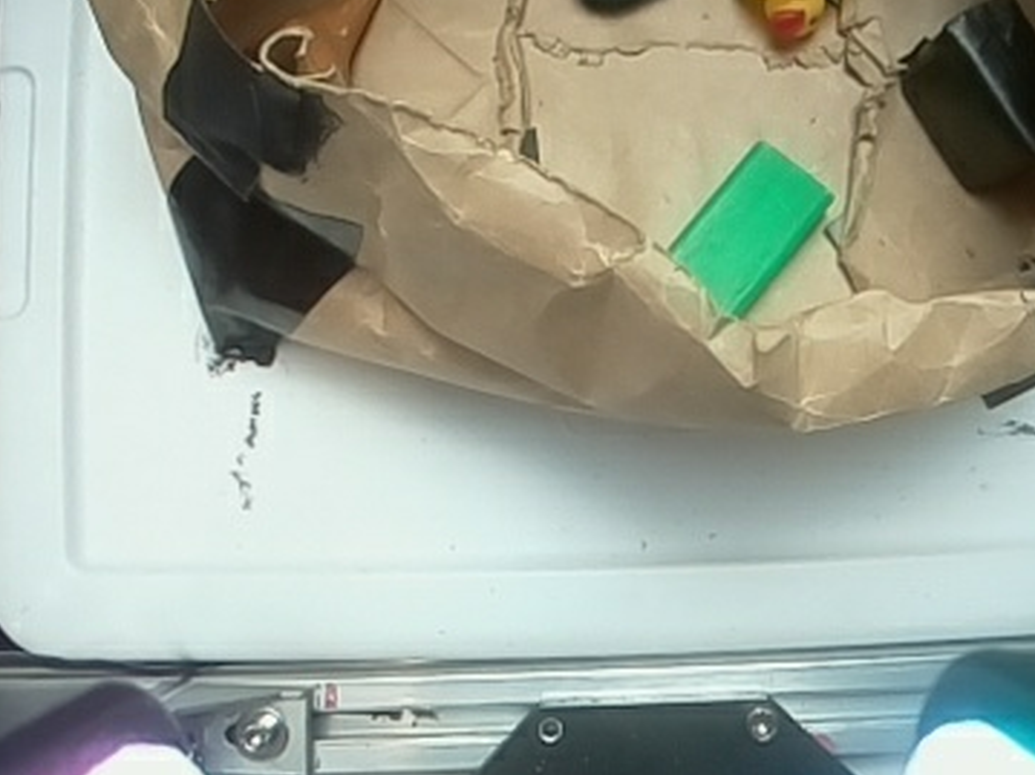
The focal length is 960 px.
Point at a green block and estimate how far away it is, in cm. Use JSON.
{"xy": [753, 226], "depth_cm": 28.7}
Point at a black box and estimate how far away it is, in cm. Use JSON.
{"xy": [993, 90], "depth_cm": 25.8}
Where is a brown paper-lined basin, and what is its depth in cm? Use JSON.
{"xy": [603, 318], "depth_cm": 18.1}
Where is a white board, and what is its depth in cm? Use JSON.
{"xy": [603, 537], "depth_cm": 29.5}
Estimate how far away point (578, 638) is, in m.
0.29
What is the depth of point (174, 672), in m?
0.30
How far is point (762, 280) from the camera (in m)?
0.29
